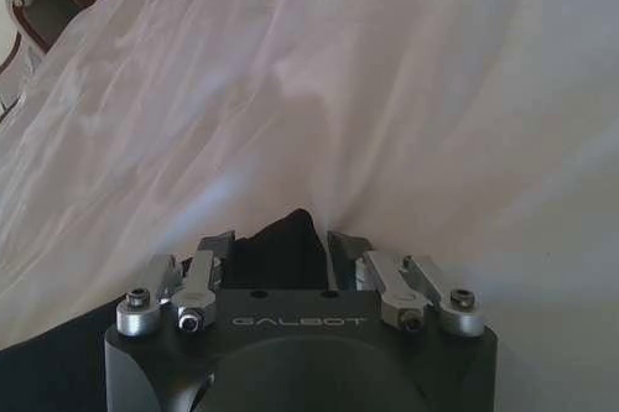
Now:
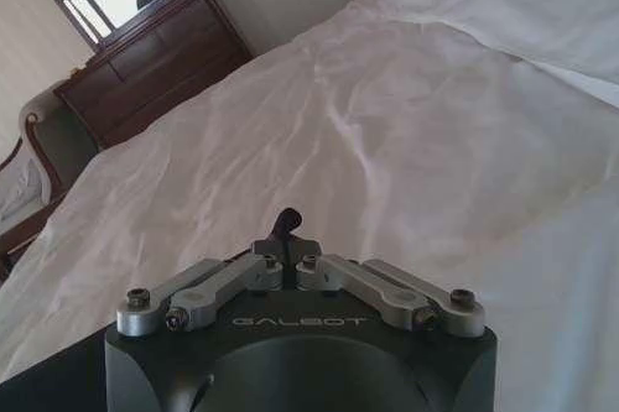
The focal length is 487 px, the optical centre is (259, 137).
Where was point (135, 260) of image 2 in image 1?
[78, 93]
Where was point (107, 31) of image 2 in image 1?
out of view
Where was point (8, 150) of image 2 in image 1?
[9, 43]
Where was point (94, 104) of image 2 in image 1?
out of view
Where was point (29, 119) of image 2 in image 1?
[15, 3]
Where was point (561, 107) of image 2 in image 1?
out of view
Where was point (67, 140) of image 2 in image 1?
[63, 22]
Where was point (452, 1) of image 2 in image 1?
out of view
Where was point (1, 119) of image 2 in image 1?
out of view
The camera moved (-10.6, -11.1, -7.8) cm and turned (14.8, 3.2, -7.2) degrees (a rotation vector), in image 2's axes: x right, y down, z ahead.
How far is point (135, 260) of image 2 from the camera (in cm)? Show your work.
In image 1: (78, 93)
Lens distortion: small
Without the rotation = (78, 93) rotated by (-14.8, -3.2, 7.2) degrees = (45, 195)
Shift in x = 45 - 135 = -90 px
Pixels from centre = 45 - 259 = -214 px
Depth = (focal length * move right - pixels from centre * move ahead) / shift = (487 * (-10.6) - (-214) * (-7.8)) / (-90) = (-5162.2 - 1669.2) / (-90) = -6831.4 / (-90) = 75.9 cm
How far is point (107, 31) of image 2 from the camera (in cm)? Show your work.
In image 1: out of view, so can't triangulate
Estimated depth ≈ 330.5 cm
